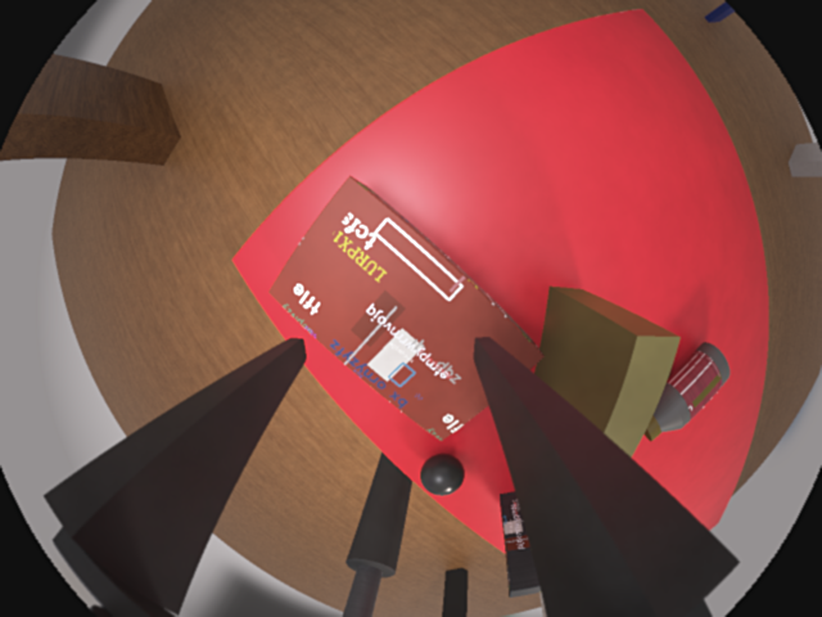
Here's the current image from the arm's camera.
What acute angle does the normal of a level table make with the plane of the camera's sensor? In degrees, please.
74°

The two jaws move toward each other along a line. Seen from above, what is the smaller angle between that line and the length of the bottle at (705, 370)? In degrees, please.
38°

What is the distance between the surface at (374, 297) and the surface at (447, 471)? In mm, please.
163mm

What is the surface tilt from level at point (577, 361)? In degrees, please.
90°

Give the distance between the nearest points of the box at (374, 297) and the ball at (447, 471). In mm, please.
37mm

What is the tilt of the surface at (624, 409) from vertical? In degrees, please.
90°

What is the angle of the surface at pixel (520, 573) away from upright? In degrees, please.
0°

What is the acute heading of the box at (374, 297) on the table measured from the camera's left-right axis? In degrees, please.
42°

